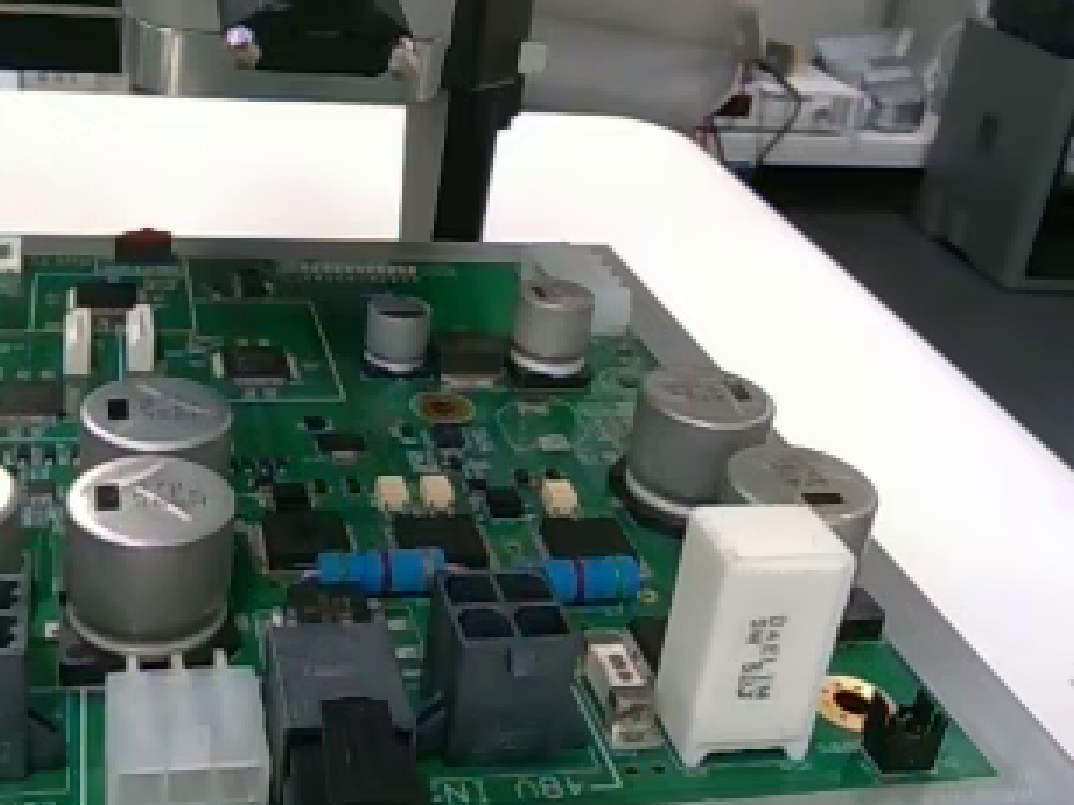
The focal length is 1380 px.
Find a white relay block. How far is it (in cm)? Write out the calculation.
Position in the image: (757, 617)
Endpoints: (731, 751), (778, 507)
Apparent span = √((778 − 731)² + (751 − 507)²) = 248 px
True span ≈ 2.5 cm
Depth = focal length × true span ÷ apparent span = 1380 × 2.5 ÷ 248 = 13.9 cm
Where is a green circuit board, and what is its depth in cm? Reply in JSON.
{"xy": [320, 320], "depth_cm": 23.1}
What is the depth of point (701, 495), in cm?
17.9
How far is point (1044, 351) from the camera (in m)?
2.450
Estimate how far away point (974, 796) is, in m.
0.137
